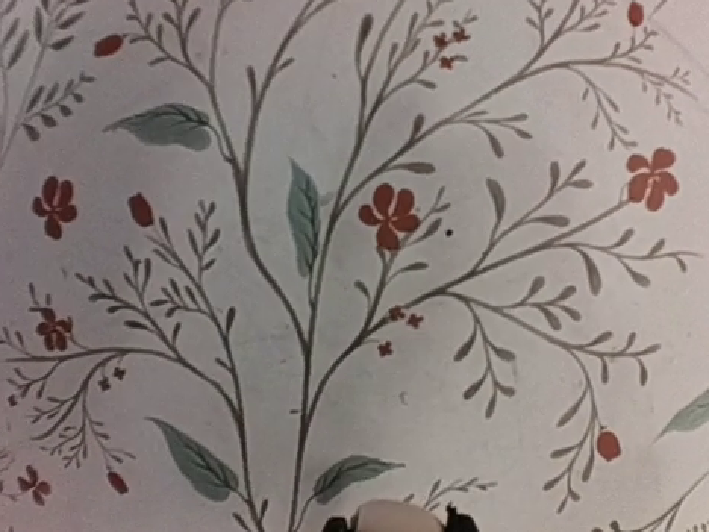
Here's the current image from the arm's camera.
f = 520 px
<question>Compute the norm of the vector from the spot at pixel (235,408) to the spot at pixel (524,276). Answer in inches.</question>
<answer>Approx. 3.3 inches.</answer>
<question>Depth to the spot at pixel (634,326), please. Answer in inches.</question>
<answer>Approx. 5.1 inches.</answer>
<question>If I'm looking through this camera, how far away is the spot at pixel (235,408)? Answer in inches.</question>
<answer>Approx. 5.3 inches.</answer>
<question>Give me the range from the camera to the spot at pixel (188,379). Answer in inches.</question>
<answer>Approx. 5.3 inches.</answer>
